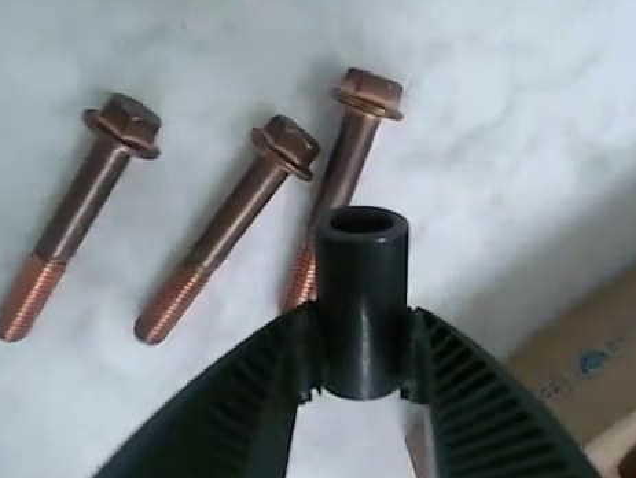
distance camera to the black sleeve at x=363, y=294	11.9 cm.
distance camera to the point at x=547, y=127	17.9 cm.
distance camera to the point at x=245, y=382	10.8 cm.
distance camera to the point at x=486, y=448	8.9 cm.
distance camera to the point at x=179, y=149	17.7 cm.
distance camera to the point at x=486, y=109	17.8 cm.
